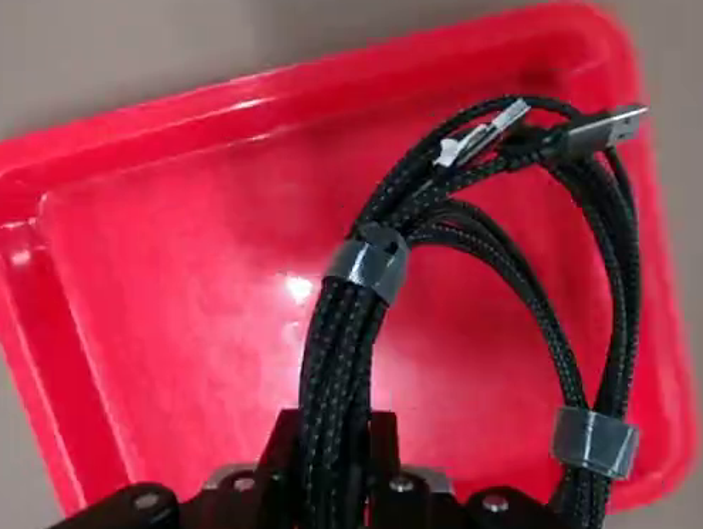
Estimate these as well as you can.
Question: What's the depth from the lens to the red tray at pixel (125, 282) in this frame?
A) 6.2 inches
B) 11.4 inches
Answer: B)

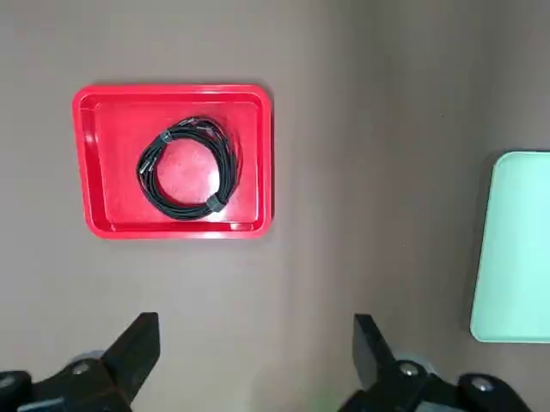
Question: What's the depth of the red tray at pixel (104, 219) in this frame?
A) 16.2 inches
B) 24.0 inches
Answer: B)

